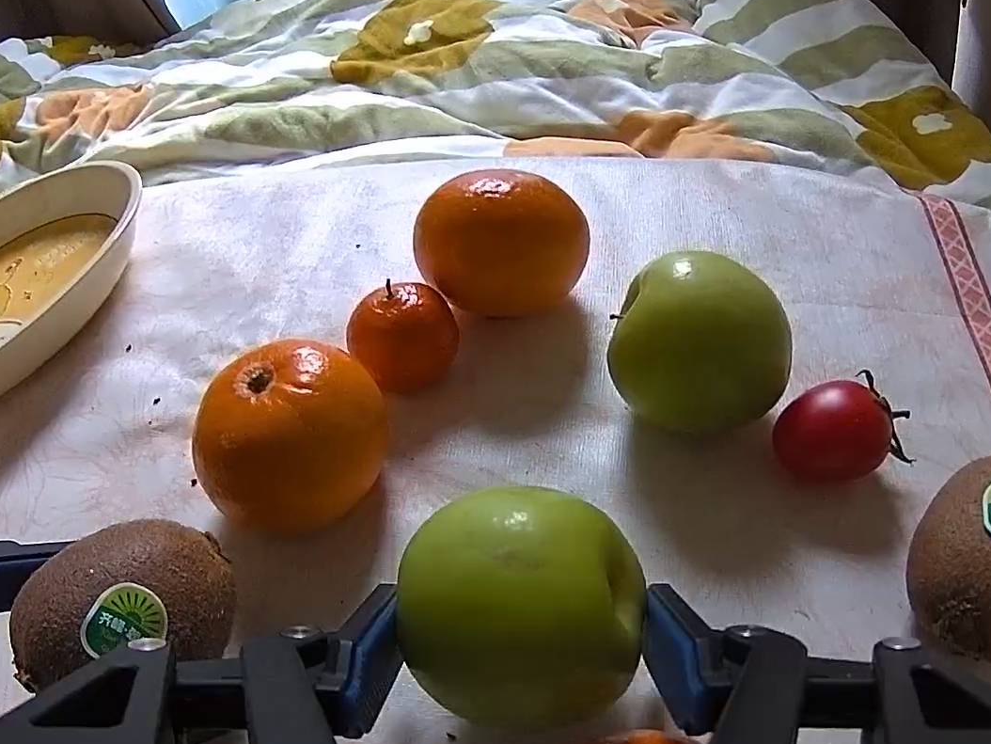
would the green apple at (520,586) be more than 10 cm across
Format: JSON -> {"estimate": false}
Which is nearer in depth, the green apple at (520,586) or the bowl? Format: JSON -> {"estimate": "green apple"}
What's the depth of the white cloth at (249,260) in this frame? (Unit: cm) Format: JSON -> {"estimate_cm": 30.0}
